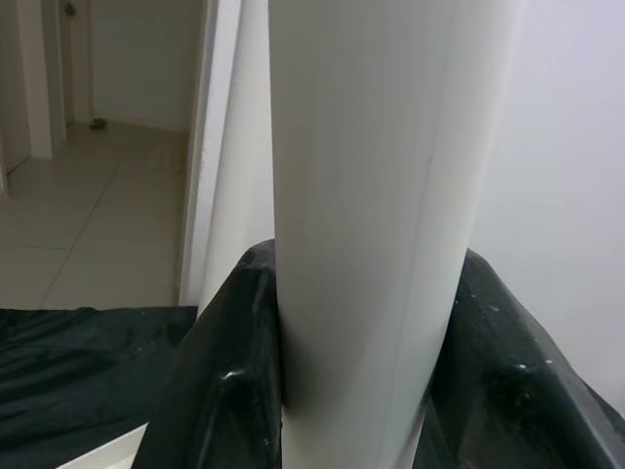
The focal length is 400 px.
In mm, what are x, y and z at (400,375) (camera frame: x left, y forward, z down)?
(-14, 66, 24)

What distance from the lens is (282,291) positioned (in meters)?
0.07

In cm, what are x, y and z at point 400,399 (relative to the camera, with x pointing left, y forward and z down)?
(-1.5, 6.9, 2.9)

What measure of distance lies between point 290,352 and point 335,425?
1.6 centimetres

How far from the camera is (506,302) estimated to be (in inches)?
2.48

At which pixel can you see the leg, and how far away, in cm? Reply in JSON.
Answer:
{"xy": [372, 244], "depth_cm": 5.6}

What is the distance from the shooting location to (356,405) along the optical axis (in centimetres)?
6.8

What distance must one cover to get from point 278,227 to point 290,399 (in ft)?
0.11

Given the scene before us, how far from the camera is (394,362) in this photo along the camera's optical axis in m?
0.06

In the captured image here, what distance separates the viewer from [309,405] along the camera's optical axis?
0.236ft

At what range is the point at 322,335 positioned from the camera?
0.209 ft

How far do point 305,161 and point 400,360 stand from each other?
0.115 ft

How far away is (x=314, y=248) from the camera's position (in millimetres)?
58

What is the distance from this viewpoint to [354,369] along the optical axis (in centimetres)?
6.5
